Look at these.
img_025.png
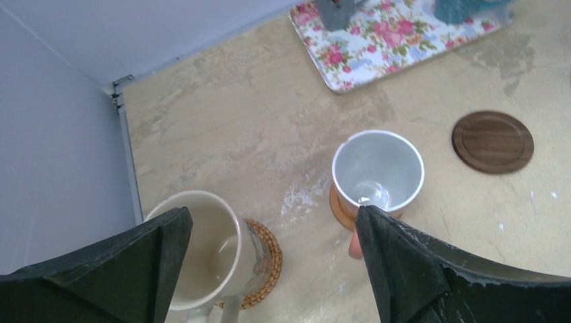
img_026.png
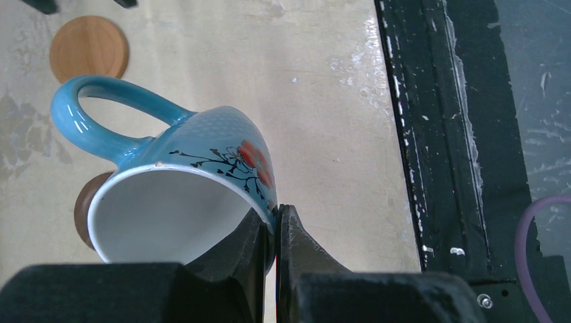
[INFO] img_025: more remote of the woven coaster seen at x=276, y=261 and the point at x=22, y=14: point at x=22, y=14
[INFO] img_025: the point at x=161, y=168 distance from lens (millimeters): 441
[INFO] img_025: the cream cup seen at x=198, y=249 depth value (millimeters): 313
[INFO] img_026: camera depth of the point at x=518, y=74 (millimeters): 286
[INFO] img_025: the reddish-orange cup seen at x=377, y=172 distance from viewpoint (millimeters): 333
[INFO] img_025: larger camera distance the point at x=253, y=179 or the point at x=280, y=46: point at x=280, y=46
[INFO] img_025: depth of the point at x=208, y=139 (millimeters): 446
